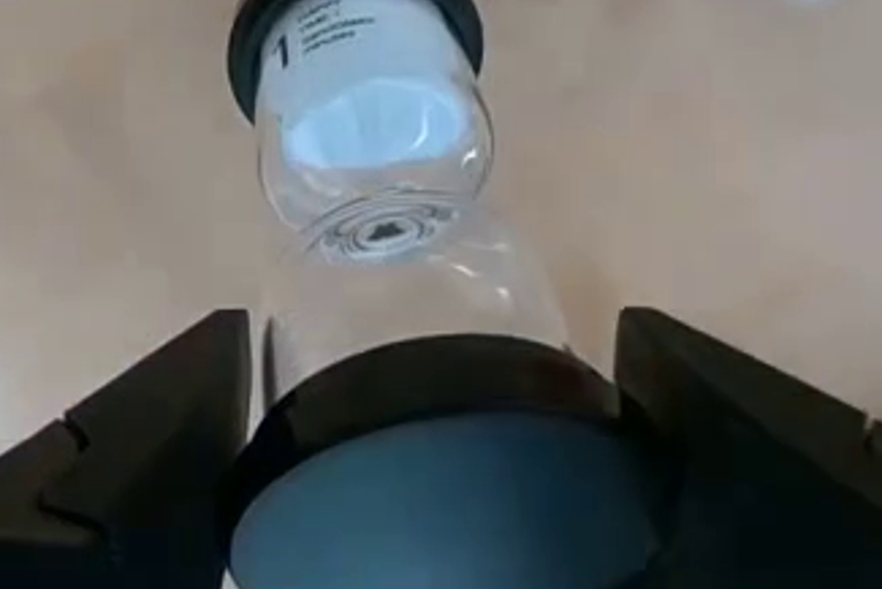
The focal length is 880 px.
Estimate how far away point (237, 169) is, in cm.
21.3
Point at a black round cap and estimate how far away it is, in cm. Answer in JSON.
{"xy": [435, 517], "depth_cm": 8.7}
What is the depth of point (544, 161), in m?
0.217
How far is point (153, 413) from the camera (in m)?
0.075
